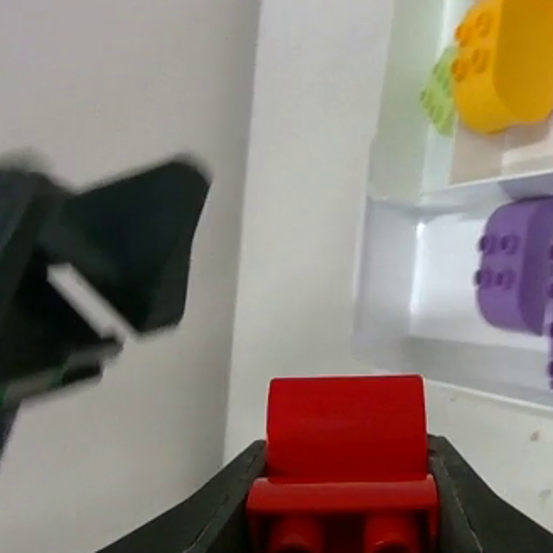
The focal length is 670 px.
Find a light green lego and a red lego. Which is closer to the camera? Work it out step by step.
Light green lego: at (437, 100), depth: about 35.7 cm
Red lego: at (314, 528), depth: about 10.6 cm
Comparison: 10.6 < 35.7
Closer: red lego
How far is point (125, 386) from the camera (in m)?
0.79
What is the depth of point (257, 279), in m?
0.71
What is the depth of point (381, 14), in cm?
47.5
